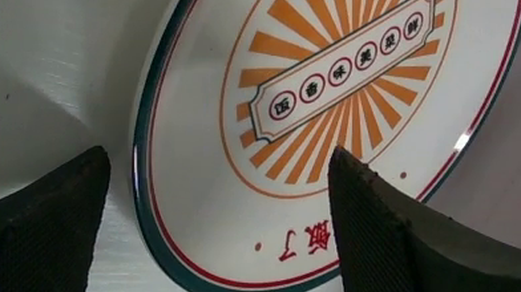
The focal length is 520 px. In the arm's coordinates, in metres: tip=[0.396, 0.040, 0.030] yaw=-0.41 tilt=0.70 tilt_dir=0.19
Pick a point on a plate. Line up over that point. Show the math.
Plate: pixel (348, 13)
Going straight down, the gripper lands at: (195, 138)
Error right in the picture ≈ 0.058 m
Error up in the picture ≈ 0.029 m
Picture right, in the arm's axes = (cos(yaw), sin(yaw)) = (cos(-0.41), sin(-0.41)) = (0.917, -0.399)
Picture up, in the arm's axes = (-sin(yaw), cos(yaw)) = (0.399, 0.917)
Move = error right * picture right + error up * picture up = 0.058 * (0.917, -0.399) + 0.029 * (0.399, 0.917) = (0.065, 0.003) m
New position = tip + move = (0.396, 0.040) + (0.065, 0.003) = (0.461, 0.043) m
Distance to move = sqrt(0.065^2 + 0.003^2) = 0.065 m
Lined up before moving (within 0.02 m)? 0.065 >= 0.02, so no
